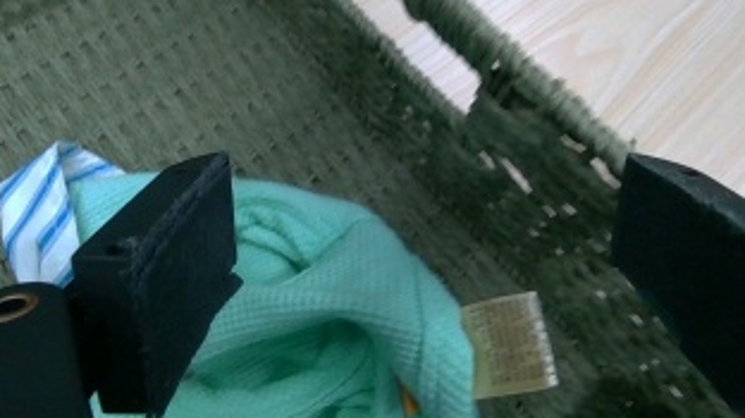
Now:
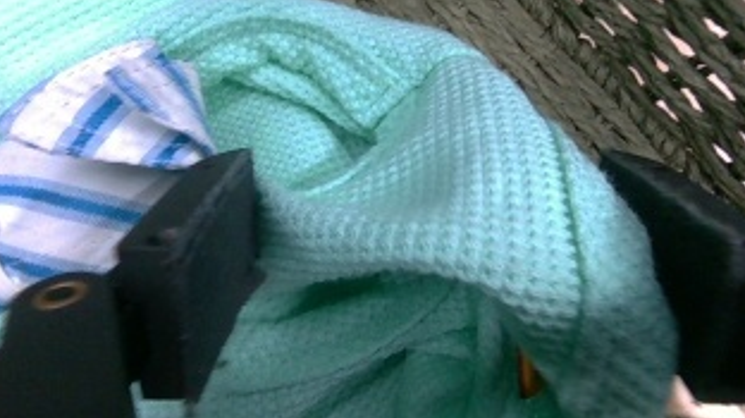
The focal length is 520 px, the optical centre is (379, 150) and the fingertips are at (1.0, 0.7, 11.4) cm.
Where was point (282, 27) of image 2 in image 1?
[264, 202]
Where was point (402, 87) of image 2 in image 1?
[332, 237]
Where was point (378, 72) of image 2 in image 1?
[319, 228]
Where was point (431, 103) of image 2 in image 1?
[348, 243]
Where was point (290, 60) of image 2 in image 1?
[267, 222]
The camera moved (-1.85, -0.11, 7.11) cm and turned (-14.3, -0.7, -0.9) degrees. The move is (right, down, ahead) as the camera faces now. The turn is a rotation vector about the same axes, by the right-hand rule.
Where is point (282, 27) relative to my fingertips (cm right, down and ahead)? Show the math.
Same point in image 1: (264, 202)
Lens distortion: small
Without the rotation = (264, 202) rotated by (14.3, 0.7, 0.9) degrees = (270, 70)
Shift in y = 70 − 27 = 43 px
Pixels from centre = 70 − 150 = -80 px
Depth = (focal length × move down − pixels from centre × move ahead) ÷ shift = (520 × (-0.11) − (-80) × 7.11) ÷ 43 = (-57.2 − (-568.8)) ÷ 43 = 511.6 ÷ 43 = 11.9 cm
Right of the camera = (x − centre x) × depth ÷ focal length = (282 − 379) × 11.9 ÷ 520 = -2.2 cm
Down from the camera = (y − centre y) × depth ÷ focal length = (27 − 150) × 11.9 ÷ 520 = -2.8 cm
From the fingertips = (right, down, depth) − fingertips = (-2.2, -2.8, 11.9) − (1.0, 0.7, 11.4) = (-3.2, -3.5, 0.5) cm
Is that point where the fingertips would close? no
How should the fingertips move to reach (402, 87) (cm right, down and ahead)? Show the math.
Same point in image 1: (332, 237)
Lens distortion: small
Without the rotation = (332, 237) rotated by (14.3, 0.7, 0.9) degrees = (339, 106)
Shift in x = 339 − 402 = -63 px
Pixels from centre = 339 − 379 = -40 px
Depth = (focal length × move right − pixels from centre × move ahead) ÷ shift = (520 × (-1.85) − (-40) × 7.11) ÷ (-63) = (-962 − (-284.4)) ÷ (-63) = -677.6 ÷ (-63) = 10.8 cm
Right of the camera = (x − centre x) × depth ÷ focal length = (402 − 379) × 10.8 ÷ 520 = 0.5 cm
Down from the camera = (y − centre y) × depth ÷ focal length = (87 − 150) × 10.8 ÷ 520 = -1.3 cm
From the fingertips = (right, down, depth) − fingertips = (0.5, -1.3, 10.8) − (1.0, 0.7, 11.4) = (-0.5, -2.0, -0.6) cm
Is that point where the fingertips would close? no
